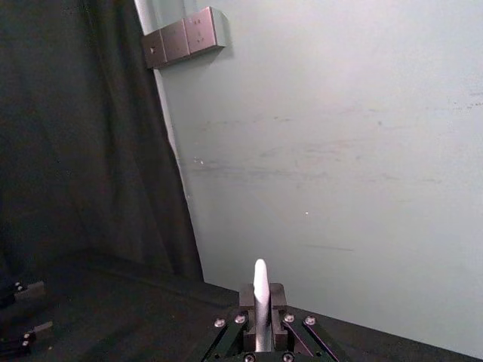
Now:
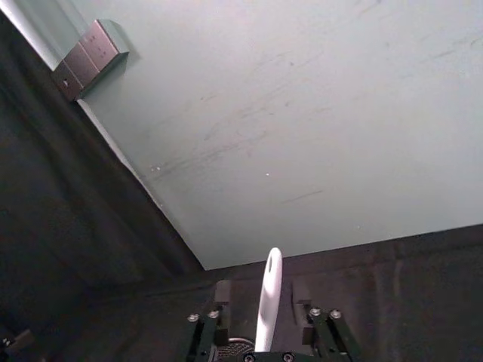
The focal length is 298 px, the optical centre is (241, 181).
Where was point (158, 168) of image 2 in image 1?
[202, 162]
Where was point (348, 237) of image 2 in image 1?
[358, 305]
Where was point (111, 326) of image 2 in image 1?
[109, 302]
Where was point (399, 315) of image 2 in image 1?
out of view
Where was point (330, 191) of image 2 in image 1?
[361, 254]
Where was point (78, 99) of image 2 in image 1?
[155, 69]
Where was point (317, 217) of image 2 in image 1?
[336, 273]
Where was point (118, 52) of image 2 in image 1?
[215, 43]
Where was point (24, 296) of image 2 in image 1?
[32, 231]
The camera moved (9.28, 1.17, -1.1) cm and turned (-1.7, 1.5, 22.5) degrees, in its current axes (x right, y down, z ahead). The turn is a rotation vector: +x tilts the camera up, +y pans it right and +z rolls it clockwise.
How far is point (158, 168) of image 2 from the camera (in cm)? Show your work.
In image 1: (202, 162)
Lens distortion: small
Without the rotation = (202, 162) rotated by (1.7, -1.5, -22.5) degrees = (188, 171)
Shift in x = 188 - 158 = 30 px
Pixels from centre = 188 - 241 = -53 px
Depth = (focal length × move right - pixels from centre × move ahead) / shift = (298 × 9.28 - (-53) × (-1.1)) / 30 = (2765.44 - 58.3) / 30 = 2707.14 / 30 = 90.2 cm
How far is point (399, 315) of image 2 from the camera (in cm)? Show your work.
In image 1: out of view, so can't triangulate
Depth ≈ 29.8 cm
